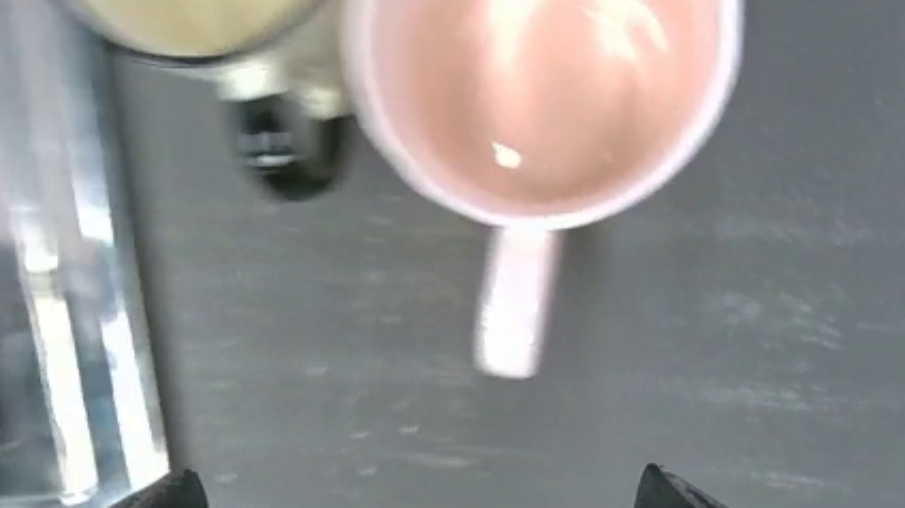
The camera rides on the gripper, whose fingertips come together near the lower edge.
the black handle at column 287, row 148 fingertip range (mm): 115
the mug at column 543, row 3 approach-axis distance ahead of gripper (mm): 183
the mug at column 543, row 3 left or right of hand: right
